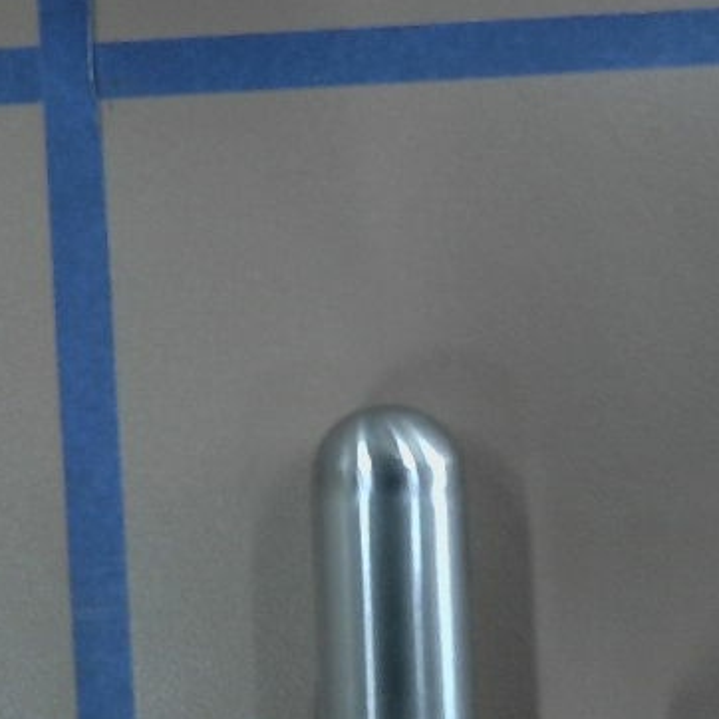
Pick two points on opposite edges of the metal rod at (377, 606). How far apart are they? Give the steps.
True span: about 2.4 cm
Opposite edges: (319, 607), (464, 605)
Apparent span = sqrt((464 - 319)^2 + (607 - 605)^2) = 145 px
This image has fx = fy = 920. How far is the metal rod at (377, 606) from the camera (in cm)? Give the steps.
Depth = focal length * true span / apparent span = 920 * 2.4 / 145 = 15.2 cm
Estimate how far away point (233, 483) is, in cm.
15.8
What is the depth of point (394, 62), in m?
0.158
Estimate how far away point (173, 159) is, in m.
0.159
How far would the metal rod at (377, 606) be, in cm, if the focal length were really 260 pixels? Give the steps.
Depth = focal length * true span / apparent span = 260 * 2.4 / 145 = 4.3 cm
